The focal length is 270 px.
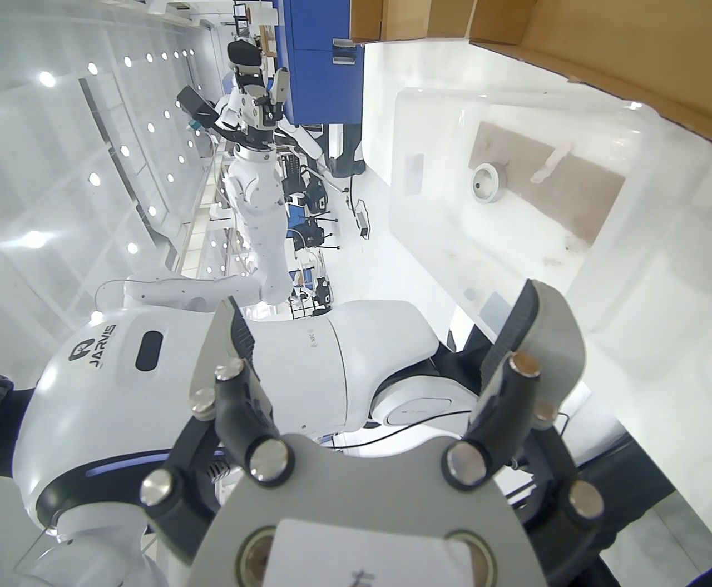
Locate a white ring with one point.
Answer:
[488,181]

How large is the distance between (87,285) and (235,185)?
472.6cm

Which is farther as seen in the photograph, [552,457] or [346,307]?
[346,307]

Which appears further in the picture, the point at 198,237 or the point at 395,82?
the point at 198,237

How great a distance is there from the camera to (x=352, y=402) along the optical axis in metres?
0.446

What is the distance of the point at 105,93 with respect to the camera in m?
3.678

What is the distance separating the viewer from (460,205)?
1.315 feet

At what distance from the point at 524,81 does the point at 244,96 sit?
429mm

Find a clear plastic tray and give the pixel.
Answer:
(639, 250)

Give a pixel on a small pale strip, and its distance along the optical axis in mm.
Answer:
[548,163], 268 mm

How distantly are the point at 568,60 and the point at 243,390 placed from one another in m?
0.343

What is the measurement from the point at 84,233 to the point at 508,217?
17.265 feet

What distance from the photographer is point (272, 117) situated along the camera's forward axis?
1.469 ft

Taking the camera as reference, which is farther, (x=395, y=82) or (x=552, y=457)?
(x=395, y=82)

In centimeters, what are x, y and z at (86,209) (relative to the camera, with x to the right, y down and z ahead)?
(-406.3, -102.9, 344.4)

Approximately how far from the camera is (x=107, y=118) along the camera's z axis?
3.773 meters

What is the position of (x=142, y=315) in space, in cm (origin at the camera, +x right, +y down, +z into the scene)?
(-34.2, 5.1, 37.9)

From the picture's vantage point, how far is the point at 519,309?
96 mm

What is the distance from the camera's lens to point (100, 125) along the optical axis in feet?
12.144

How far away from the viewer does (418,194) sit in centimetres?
42.1
